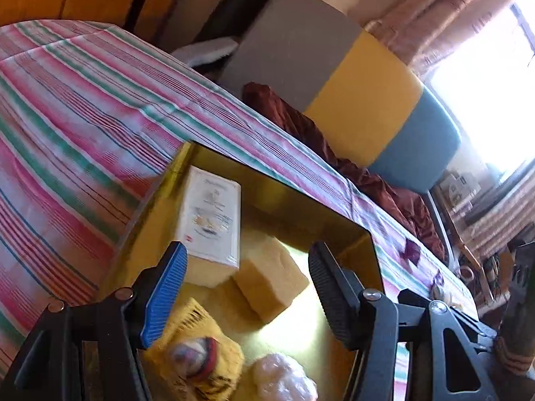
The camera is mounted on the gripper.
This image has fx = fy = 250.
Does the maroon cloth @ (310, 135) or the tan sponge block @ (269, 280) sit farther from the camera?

the maroon cloth

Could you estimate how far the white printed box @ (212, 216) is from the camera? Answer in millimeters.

200mm

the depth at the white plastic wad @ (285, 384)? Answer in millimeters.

127mm

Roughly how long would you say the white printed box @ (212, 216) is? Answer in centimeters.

10.5cm

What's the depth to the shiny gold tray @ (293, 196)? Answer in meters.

0.288m

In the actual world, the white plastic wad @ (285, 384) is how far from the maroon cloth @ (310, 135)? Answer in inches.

21.1in

